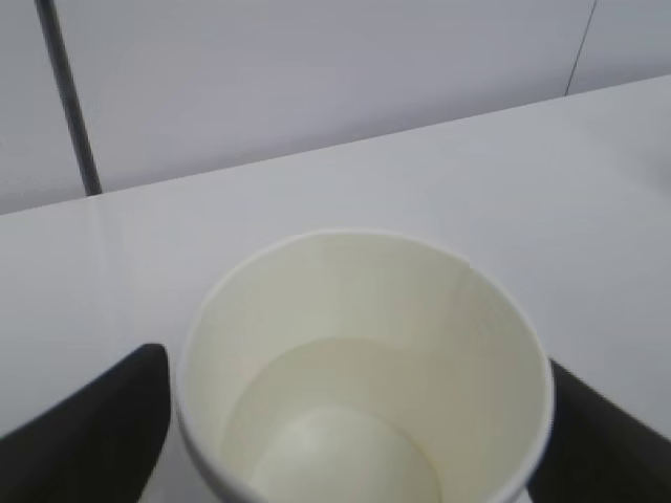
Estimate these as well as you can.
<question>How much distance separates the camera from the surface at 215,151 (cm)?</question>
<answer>32.7 centimeters</answer>
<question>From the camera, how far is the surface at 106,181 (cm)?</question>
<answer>30.1 centimeters</answer>
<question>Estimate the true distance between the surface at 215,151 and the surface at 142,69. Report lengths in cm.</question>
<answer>6.7 centimeters</answer>
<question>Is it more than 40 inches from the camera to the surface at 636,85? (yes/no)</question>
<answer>no</answer>
